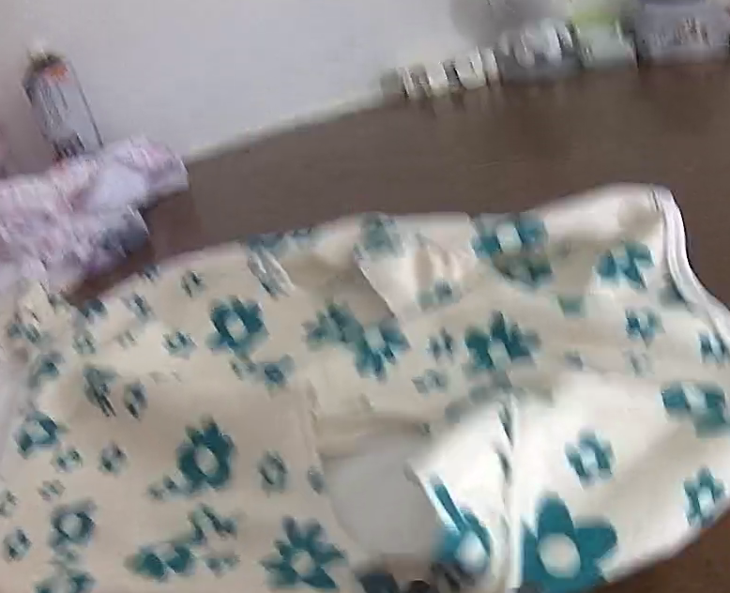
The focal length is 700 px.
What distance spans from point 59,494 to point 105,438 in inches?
1.38

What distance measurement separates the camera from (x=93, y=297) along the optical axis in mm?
522

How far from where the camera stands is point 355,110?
30.70 inches

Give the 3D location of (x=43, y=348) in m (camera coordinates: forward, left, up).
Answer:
(0.419, 0.208, -0.025)

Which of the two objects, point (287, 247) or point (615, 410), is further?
point (287, 247)

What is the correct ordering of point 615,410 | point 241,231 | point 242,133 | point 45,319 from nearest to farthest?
point 615,410, point 45,319, point 241,231, point 242,133

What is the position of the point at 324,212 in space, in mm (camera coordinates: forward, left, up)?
(513, 30, 62)

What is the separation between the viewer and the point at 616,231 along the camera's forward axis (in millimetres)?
317

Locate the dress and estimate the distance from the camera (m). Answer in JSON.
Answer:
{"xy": [382, 394], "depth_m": 0.275}

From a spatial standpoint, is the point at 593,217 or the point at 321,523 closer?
the point at 321,523

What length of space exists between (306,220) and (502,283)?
0.752 ft

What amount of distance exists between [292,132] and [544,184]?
0.395 metres

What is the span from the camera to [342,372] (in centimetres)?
29.6

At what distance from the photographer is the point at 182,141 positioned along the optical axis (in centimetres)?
82.9

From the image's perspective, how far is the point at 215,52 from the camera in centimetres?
78.1

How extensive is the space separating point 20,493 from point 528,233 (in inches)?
10.81

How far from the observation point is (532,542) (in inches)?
5.95

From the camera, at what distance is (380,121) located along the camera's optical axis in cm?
69.8
